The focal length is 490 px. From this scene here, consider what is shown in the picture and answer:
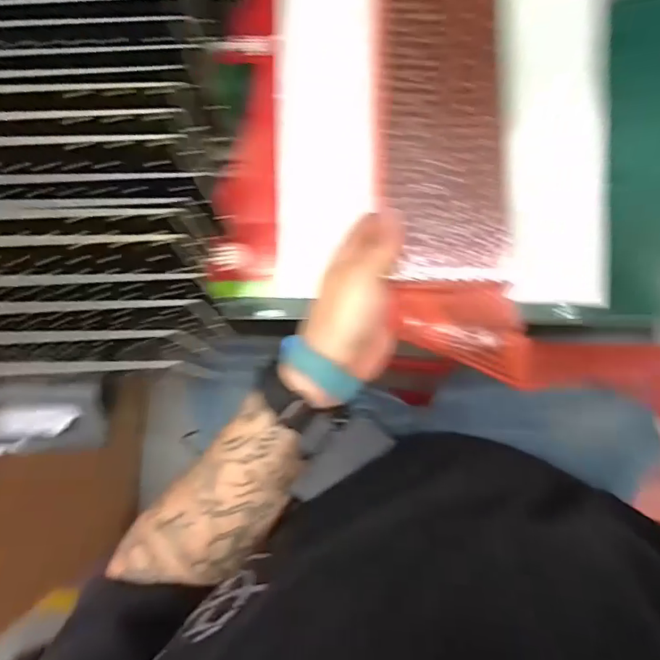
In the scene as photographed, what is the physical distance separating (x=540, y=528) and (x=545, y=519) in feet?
0.06

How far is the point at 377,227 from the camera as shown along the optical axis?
0.34 m

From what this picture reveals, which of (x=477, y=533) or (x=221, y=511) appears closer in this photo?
(x=477, y=533)

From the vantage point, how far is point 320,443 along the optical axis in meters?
0.32

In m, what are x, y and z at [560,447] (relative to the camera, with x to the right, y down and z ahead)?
(0.250, 0.126, 0.532)

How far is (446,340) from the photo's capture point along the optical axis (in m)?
0.34

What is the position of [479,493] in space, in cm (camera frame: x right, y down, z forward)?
(10.1, 10.9, 33.3)

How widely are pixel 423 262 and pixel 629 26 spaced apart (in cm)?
38.4

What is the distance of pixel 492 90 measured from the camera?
36.1 centimetres

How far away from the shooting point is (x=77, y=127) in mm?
298

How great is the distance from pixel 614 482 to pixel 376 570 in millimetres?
351

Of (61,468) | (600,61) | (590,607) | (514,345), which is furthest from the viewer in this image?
(61,468)

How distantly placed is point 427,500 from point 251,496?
0.12 metres

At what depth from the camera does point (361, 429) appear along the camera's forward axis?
1.034 feet

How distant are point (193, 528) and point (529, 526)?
8.59 inches

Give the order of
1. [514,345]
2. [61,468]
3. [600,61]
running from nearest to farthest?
[514,345], [600,61], [61,468]

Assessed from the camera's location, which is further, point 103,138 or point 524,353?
point 524,353

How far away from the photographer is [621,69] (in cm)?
50.3

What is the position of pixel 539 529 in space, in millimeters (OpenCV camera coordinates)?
(115, 108, 269)

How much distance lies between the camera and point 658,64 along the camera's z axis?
46.8 cm

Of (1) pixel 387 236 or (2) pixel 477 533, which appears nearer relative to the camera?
(2) pixel 477 533

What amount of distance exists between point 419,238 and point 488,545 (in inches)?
7.85

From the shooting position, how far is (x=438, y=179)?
1.151 feet
